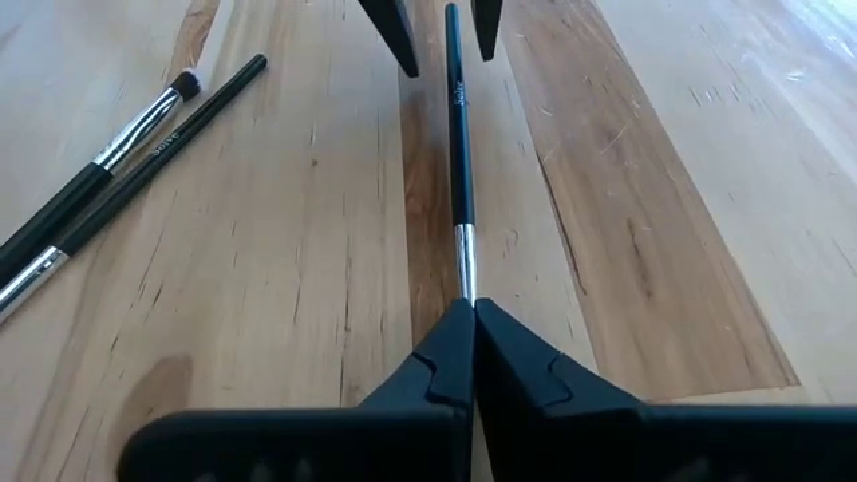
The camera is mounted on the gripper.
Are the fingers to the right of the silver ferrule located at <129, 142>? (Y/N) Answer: Y
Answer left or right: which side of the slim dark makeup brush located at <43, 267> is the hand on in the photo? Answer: right
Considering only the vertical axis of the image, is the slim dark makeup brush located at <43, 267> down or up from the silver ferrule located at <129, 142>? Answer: down
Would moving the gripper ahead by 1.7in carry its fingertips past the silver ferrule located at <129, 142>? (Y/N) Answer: Y
